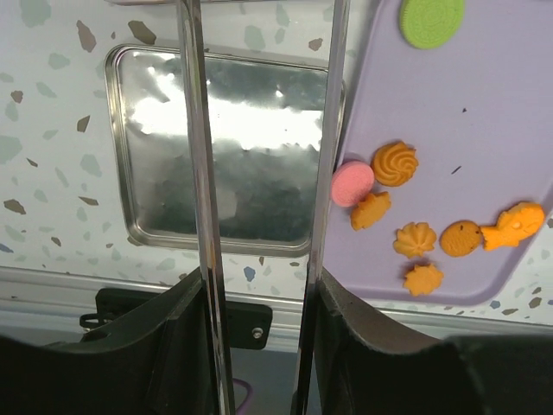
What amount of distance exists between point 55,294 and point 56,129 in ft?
0.656

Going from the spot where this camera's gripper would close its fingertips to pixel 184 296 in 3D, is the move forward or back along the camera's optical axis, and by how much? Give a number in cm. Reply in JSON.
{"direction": "back", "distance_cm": 5.0}

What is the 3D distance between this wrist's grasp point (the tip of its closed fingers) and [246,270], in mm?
226

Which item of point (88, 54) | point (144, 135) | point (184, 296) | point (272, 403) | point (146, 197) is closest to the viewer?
point (184, 296)

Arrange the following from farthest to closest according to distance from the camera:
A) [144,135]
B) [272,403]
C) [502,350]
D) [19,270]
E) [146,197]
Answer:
1. [272,403]
2. [19,270]
3. [146,197]
4. [144,135]
5. [502,350]

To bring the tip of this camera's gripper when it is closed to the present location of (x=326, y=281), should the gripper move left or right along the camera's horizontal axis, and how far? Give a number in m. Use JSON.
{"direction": "right", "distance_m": 0.023}

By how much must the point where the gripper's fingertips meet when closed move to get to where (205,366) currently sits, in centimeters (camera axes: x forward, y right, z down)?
(-3.7, -1.7, 2.8)

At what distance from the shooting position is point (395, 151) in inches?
11.45

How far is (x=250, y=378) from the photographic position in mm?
462

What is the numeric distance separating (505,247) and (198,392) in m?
0.371

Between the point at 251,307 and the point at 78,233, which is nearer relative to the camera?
the point at 78,233

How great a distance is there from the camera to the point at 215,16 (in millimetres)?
244

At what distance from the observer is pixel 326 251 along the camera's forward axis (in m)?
0.354

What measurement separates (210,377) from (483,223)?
32.5 cm

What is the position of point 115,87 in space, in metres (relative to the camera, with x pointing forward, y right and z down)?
(0.265, -0.132, -0.097)

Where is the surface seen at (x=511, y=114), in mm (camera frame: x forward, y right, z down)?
(286, 197, -82)

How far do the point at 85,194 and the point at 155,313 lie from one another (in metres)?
0.278

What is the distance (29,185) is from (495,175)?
43.5 centimetres

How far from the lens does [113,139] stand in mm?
285

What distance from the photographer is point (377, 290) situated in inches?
15.12

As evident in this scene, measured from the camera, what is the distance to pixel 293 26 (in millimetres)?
249

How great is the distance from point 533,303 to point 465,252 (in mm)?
149

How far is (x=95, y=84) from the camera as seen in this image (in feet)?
0.870

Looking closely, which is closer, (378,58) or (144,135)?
(378,58)

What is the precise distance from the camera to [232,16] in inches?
9.64

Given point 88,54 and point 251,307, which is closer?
point 88,54

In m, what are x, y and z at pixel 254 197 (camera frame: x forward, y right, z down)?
(0.321, -0.026, -0.012)
